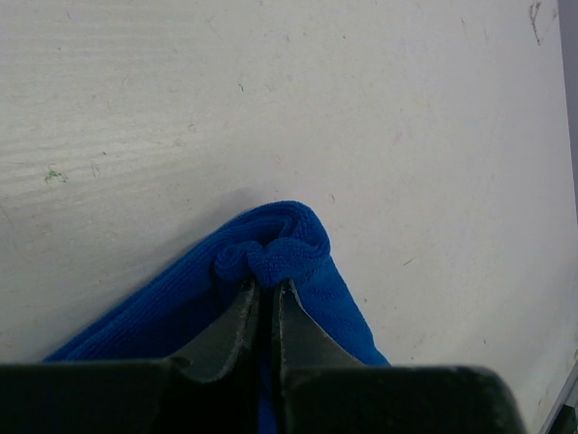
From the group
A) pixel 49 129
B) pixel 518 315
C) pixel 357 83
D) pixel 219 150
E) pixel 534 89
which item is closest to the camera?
pixel 49 129

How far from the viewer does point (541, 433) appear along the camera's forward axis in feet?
1.359

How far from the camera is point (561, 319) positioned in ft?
1.523

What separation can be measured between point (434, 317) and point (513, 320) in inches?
6.03

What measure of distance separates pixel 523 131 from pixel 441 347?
0.820ft

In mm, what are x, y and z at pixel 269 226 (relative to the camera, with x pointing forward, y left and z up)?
(152, 8, -4)

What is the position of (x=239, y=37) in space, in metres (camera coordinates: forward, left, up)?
(0.171, 0.022, 0.081)

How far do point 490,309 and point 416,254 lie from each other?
0.432ft

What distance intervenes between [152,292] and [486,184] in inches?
11.82

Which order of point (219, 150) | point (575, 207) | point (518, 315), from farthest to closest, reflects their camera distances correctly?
point (575, 207), point (518, 315), point (219, 150)

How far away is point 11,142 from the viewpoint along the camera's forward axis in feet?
0.387

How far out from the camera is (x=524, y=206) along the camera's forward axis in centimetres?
38.5

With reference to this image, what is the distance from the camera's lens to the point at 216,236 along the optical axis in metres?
0.152

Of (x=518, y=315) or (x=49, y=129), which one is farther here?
(x=518, y=315)

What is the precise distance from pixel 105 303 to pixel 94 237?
2.4cm

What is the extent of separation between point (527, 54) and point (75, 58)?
435mm

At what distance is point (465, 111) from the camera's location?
1.004 ft

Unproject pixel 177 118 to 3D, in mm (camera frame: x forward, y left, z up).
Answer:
(152, 45, 40)

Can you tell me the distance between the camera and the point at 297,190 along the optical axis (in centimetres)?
19.1

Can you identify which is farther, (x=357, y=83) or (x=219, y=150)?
(x=357, y=83)

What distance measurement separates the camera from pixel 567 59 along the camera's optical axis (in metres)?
0.504

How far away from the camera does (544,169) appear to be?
425mm
